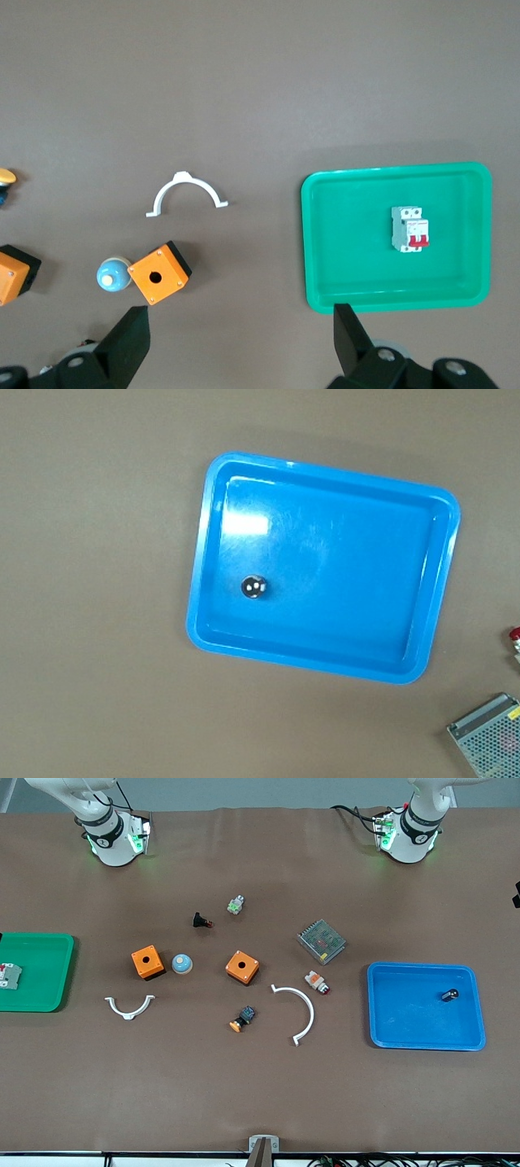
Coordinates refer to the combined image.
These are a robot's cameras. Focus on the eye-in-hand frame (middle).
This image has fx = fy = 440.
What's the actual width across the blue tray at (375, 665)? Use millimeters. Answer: Around 334 mm, I'd say.
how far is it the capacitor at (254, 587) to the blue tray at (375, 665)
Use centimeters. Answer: Estimated: 20.1 cm.
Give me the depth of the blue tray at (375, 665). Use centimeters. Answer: Its depth is about 61.0 cm.
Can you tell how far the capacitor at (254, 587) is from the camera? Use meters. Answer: Maybe 0.560 m.
